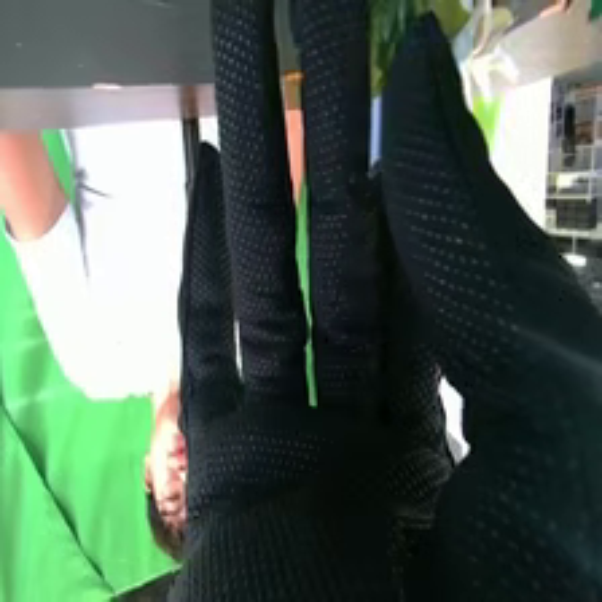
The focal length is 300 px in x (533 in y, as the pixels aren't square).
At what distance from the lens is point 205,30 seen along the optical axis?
15.4 cm

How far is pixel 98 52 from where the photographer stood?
0.16 m

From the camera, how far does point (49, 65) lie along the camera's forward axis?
0.17 meters

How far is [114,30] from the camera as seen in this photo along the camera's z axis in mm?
144

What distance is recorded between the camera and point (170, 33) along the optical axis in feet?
0.51

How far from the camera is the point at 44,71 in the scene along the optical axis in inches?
7.16

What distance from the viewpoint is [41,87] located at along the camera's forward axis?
0.668ft
